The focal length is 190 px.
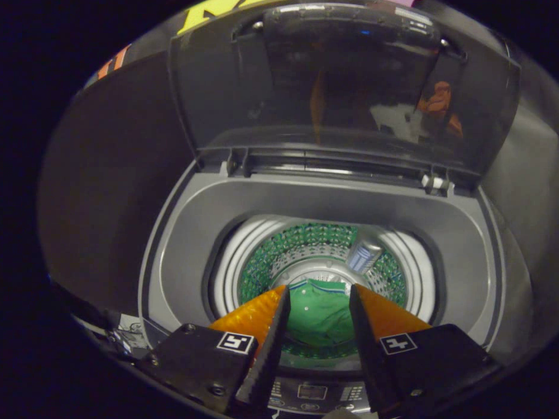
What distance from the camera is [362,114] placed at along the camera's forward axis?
6.16 inches

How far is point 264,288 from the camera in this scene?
0.21 metres

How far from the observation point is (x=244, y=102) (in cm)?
18.0

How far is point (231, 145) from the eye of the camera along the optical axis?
226mm

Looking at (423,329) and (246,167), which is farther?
(246,167)

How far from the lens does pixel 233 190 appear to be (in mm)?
216

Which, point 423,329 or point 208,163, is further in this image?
point 208,163

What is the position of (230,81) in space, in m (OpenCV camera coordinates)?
(-0.066, -0.161, 0.163)

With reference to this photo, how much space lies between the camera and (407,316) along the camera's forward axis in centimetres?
7.6

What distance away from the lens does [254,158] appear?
8.76 inches

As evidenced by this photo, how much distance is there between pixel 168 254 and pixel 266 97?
0.21 metres

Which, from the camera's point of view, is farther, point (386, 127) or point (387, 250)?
point (387, 250)

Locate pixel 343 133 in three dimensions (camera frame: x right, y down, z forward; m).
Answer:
(0.062, -0.092, 0.178)

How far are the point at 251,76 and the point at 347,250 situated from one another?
0.827 ft

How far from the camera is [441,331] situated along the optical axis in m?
0.04

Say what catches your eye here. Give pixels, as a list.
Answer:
- control panel (313, 395)
- lid (343, 90)
- dark cloth wall (115, 144)
- top-loading washing machine (187, 233)
- green garment (319, 315)

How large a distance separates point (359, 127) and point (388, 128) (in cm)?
3.1

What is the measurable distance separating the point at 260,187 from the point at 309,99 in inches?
4.59
